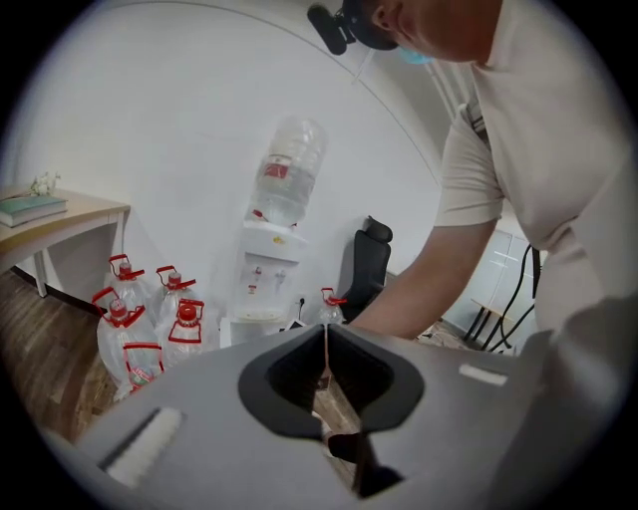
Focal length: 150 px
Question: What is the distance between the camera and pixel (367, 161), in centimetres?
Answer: 106.9 centimetres

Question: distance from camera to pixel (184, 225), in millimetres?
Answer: 595 millimetres

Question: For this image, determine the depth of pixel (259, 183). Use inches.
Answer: 23.1 inches

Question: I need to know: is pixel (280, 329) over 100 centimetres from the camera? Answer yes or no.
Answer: No

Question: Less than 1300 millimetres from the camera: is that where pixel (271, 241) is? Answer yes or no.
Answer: Yes

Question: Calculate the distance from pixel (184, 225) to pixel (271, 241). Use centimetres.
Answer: 50.0 centimetres

